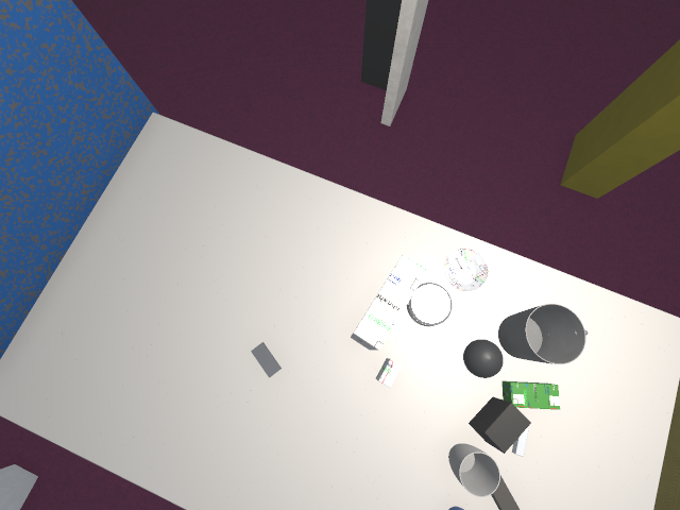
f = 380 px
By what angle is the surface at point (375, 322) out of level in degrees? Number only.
0
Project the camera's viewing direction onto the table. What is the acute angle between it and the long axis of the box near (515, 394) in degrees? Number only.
86
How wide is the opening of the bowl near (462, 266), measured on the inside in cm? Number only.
9
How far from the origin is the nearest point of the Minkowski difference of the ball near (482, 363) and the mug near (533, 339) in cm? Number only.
2
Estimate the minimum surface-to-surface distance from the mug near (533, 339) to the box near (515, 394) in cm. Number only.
4
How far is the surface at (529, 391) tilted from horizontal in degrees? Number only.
0
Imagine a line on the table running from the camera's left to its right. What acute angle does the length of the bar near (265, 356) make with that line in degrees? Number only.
53
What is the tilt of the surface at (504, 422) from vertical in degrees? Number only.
89
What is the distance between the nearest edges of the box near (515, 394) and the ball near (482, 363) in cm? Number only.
3
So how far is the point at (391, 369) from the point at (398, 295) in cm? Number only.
18
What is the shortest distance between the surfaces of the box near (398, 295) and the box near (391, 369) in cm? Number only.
4
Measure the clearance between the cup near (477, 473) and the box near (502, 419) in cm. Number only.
2
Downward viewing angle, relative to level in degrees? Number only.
76
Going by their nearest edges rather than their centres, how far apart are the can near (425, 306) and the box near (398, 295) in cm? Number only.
1
